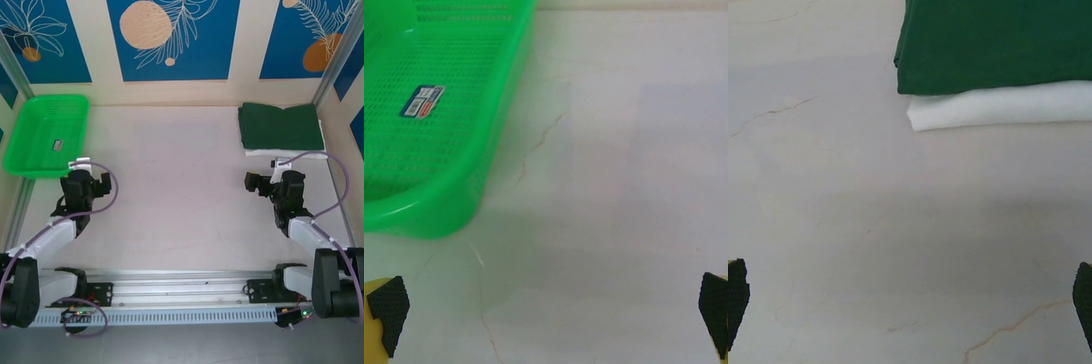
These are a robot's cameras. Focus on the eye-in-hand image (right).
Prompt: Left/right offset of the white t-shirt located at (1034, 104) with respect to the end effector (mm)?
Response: Right 91 mm.

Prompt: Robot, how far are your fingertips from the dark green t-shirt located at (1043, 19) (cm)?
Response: 24.8 cm.

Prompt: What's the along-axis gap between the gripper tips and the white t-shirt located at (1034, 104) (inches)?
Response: 6.6 in.

